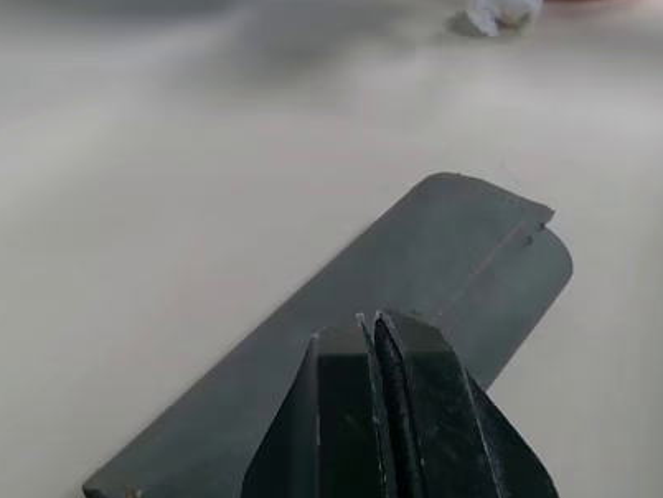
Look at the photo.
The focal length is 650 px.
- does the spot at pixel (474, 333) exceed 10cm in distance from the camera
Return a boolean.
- True
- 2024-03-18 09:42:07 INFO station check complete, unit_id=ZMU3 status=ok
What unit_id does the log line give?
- ZMU3
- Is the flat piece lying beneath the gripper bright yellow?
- No, it's dark grey.
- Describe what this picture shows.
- A dark gripper is held over a long, flat, dark grey piece with rounded corners at one end, lying on a pale surface with a small whitish object near the top edge.
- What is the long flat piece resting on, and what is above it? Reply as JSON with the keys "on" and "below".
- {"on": "pale surface", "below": "gripper"}
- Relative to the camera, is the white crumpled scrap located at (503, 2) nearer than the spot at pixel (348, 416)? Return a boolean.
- False
